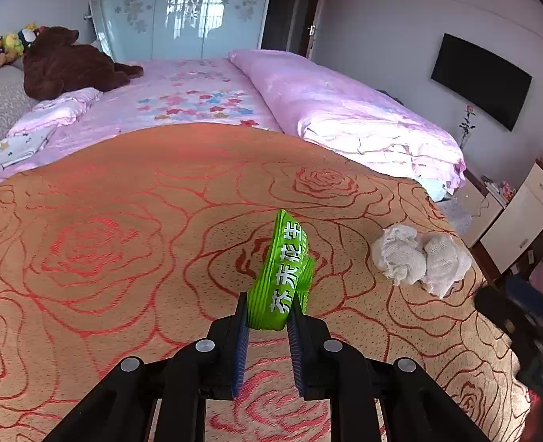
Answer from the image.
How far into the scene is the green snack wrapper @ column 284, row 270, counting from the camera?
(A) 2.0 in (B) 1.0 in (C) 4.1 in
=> (C)
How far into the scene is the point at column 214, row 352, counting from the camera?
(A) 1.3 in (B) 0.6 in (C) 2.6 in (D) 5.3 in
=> (C)
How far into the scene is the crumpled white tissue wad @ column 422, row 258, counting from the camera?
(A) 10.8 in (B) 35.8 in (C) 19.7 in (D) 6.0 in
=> (D)
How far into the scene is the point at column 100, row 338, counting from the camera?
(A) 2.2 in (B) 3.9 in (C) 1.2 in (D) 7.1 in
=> (B)
